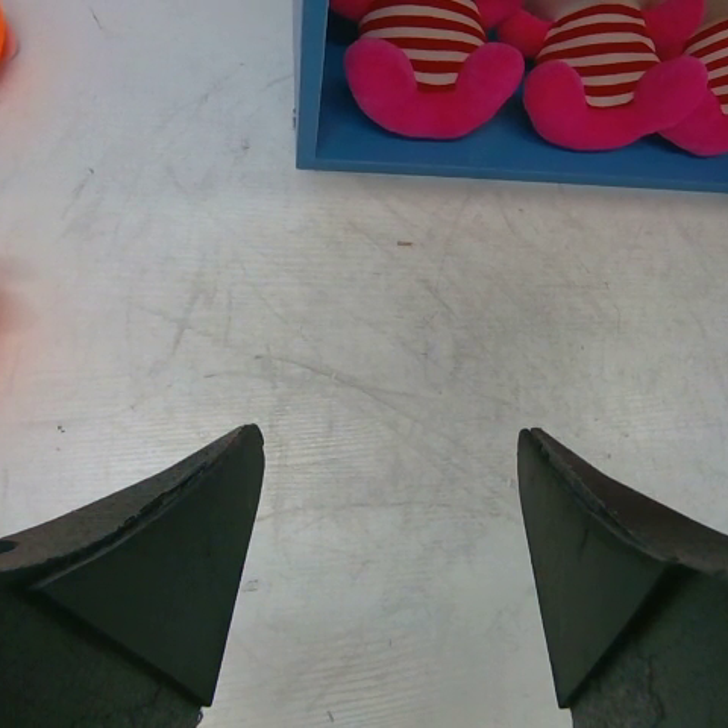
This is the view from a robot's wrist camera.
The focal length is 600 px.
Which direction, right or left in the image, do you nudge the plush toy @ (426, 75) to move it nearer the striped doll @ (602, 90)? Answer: Right.
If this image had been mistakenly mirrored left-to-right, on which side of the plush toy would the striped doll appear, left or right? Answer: Left.
